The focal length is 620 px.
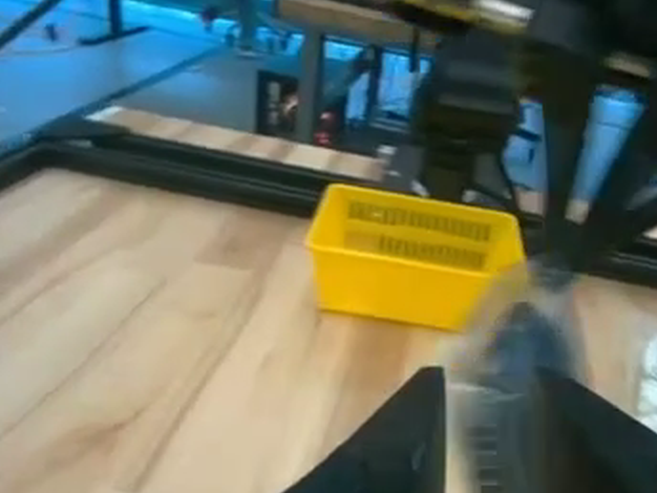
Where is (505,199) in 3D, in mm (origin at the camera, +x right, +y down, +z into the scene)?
(160, -43, 546)

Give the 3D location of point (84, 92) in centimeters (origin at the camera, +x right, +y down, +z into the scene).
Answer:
(-122.3, -78.3, 349.3)

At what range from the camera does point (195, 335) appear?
0.417 meters

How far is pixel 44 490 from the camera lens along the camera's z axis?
304 mm

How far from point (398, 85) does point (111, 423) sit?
9.719ft

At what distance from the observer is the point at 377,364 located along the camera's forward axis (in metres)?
0.404

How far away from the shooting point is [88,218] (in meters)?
0.541

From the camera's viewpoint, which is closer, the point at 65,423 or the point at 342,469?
the point at 342,469

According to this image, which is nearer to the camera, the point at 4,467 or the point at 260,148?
the point at 4,467

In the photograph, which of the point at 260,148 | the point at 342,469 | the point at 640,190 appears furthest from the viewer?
the point at 260,148

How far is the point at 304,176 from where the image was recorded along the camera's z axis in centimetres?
62.3

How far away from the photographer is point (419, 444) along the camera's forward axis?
0.071m

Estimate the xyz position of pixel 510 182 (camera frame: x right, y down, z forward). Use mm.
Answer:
(165, -58, 546)

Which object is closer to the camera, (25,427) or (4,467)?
(4,467)

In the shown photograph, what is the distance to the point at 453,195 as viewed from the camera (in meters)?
0.544

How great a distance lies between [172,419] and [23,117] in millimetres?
3100

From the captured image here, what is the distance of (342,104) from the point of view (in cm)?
261.7

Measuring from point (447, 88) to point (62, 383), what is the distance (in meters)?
0.335

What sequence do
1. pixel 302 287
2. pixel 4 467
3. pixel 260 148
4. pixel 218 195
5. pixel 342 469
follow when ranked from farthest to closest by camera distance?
pixel 260 148 → pixel 218 195 → pixel 302 287 → pixel 4 467 → pixel 342 469

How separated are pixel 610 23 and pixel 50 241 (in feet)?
1.450

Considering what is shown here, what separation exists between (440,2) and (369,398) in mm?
246

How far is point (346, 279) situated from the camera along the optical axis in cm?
43.0

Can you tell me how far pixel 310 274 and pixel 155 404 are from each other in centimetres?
17.3
